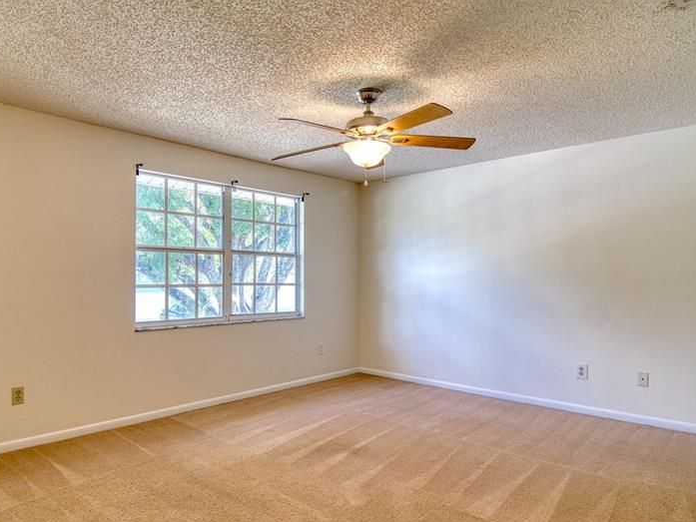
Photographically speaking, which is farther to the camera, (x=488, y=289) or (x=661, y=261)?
(x=488, y=289)

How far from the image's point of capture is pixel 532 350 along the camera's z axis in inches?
180

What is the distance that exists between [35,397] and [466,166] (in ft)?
14.7

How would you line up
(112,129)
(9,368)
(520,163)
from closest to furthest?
(9,368) → (112,129) → (520,163)

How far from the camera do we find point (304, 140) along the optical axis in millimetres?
3971

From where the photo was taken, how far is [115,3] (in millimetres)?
1886

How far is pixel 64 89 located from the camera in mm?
2711

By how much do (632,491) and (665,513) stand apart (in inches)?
9.9

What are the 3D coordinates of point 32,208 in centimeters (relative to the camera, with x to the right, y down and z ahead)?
(-227, -38, 301)

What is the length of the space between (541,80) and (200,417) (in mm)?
3516

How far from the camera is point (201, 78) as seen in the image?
8.67 ft

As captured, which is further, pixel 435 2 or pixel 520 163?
pixel 520 163

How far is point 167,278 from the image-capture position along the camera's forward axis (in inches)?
152

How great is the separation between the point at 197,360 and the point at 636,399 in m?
3.78

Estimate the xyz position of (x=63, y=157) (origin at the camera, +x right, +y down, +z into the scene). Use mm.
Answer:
(-2144, -783, 3198)

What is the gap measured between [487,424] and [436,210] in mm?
2340

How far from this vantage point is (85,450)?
2906 mm

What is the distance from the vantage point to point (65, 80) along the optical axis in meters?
2.58

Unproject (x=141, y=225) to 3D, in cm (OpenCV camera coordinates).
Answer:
(-177, -31, 369)

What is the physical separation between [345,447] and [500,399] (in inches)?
83.3

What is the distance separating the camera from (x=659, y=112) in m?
3.58

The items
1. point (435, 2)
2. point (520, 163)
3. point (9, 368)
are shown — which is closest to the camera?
point (435, 2)

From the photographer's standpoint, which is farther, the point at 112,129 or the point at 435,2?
the point at 112,129
